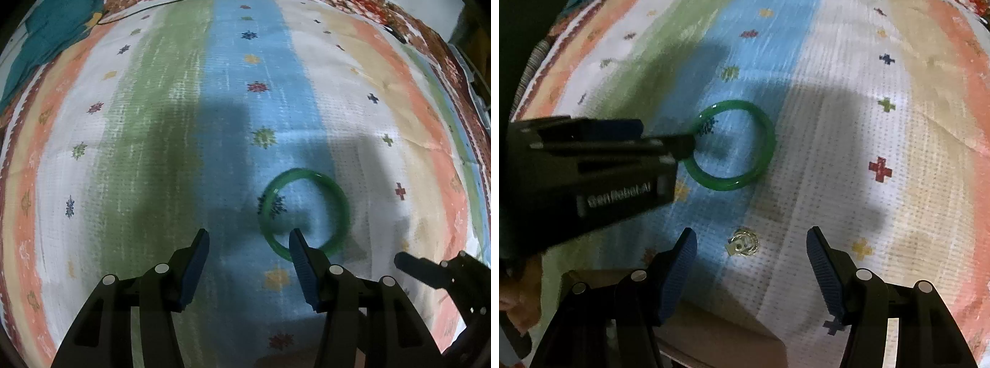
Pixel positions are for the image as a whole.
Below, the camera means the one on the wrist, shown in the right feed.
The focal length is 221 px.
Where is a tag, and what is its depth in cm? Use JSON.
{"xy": [742, 244], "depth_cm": 14.3}
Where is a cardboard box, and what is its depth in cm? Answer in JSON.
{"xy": [727, 346], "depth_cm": 9.4}
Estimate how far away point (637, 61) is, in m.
0.209
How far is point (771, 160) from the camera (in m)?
0.155
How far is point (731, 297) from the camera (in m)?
0.136
